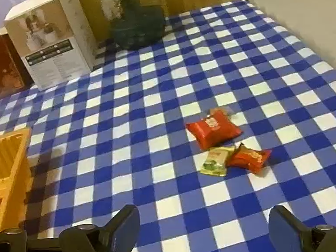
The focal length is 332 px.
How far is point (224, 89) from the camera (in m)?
0.523
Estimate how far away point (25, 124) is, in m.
0.585
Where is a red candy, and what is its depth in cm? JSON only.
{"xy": [248, 157], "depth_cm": 37.7}
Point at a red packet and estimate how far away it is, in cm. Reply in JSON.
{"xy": [214, 128], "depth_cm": 41.9}
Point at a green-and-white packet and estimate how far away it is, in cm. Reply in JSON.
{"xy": [216, 161], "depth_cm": 39.1}
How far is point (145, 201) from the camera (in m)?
0.383
